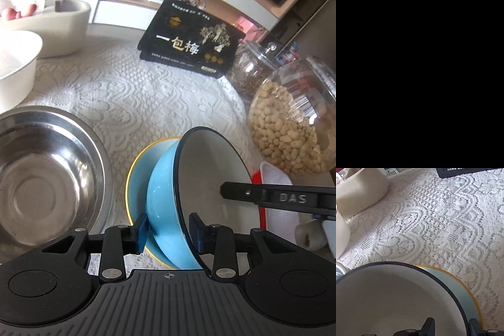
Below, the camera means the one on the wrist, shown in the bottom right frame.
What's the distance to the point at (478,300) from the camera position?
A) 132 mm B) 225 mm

B

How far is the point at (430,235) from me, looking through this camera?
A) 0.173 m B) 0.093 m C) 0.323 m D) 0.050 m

C

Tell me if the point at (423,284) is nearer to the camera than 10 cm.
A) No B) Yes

A

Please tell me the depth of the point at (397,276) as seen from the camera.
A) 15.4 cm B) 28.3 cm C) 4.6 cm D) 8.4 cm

A

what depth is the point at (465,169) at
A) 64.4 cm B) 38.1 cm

B

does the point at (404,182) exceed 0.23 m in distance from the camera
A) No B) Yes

B

